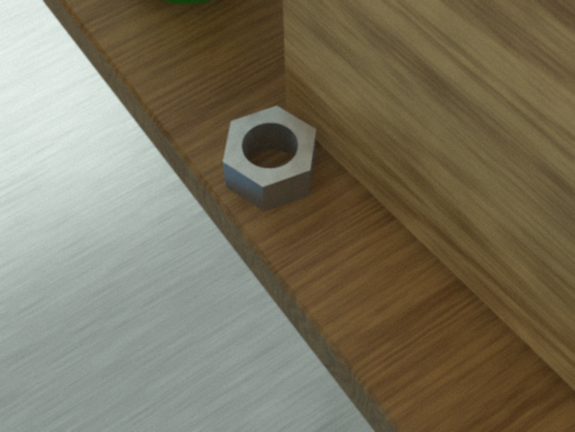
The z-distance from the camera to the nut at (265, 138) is 0.48 meters.
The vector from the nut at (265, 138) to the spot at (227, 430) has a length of 0.72 meters.
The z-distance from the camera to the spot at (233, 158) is 0.46 meters.
